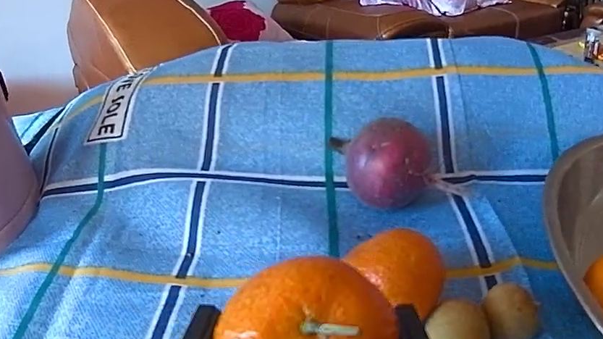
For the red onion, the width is 50 millimeters.
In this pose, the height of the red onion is 44 millimeters.
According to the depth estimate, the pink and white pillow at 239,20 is 1761 millimeters from the camera.
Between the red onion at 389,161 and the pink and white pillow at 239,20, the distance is 1741 millimeters.
